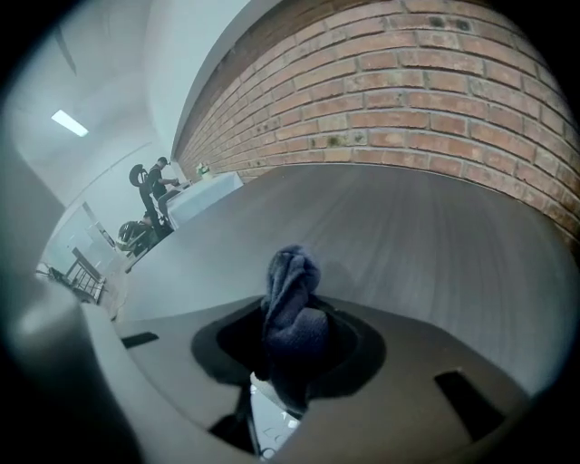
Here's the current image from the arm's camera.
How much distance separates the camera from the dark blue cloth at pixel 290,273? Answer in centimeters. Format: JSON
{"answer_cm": 9.6}
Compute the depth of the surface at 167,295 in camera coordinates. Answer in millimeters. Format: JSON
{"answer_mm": 197}
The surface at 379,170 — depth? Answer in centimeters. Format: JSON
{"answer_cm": 35.5}
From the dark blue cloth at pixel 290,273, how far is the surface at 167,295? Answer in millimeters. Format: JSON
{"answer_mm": 273}
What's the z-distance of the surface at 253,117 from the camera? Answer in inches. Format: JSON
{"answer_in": 23.3}
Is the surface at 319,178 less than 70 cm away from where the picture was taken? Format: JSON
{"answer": true}
